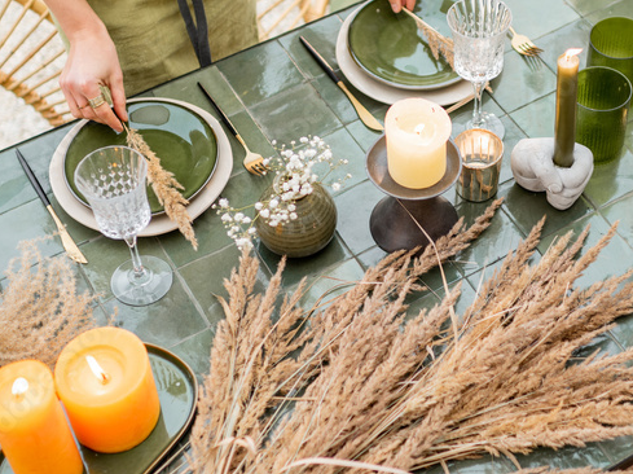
Measured from the camera, the crystal wine glass @ column 124, row 219 is 1.60 m away.
Seen from the camera, the spot at column 536, row 402 lies at a depth of 1.50 m.
In the real scene, the spot at column 464, row 469 and the crystal wine glass @ column 124, row 219 are separated by 0.48 m, point to point.
In this image, the depth of the spot at column 281, row 97 is roughly 1.88 m.
The spot at column 464, row 469 is at a depth of 1.50 m.
The camera depth at the spot at column 272, row 244 is 1.66 m.
The spot at column 536, row 402 and the spot at column 272, row 244 sit about 0.38 m from each other.
